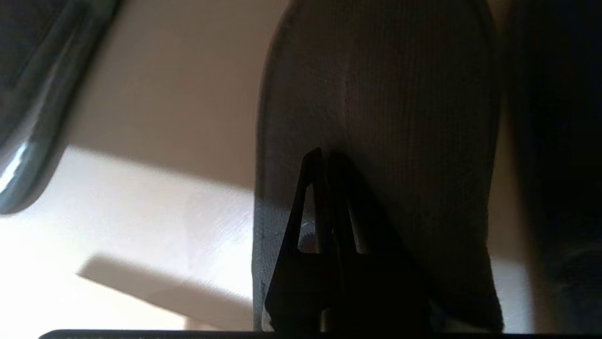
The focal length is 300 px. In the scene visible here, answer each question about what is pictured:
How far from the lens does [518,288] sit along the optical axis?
12.2 centimetres

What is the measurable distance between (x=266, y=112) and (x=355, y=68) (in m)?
0.047

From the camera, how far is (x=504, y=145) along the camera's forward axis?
128mm

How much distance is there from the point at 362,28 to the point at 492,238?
10.8cm

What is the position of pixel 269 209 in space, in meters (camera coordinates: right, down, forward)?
(-0.016, 0.018, 0.144)

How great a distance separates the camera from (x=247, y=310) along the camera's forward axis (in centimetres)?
14.2

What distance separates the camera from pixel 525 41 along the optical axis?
0.128m

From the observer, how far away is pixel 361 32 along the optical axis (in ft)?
0.457

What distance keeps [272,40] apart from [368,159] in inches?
3.17

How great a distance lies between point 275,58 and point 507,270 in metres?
0.144

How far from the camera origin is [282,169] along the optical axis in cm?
14.5

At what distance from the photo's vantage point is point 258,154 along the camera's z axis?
0.149m

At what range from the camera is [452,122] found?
0.120m

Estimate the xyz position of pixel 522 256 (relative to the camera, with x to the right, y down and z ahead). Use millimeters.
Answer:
(92, 36, 125)

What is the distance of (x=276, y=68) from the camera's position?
0.502 ft

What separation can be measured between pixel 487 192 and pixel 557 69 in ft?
0.183

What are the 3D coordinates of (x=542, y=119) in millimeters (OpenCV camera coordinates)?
(97, -21, 121)
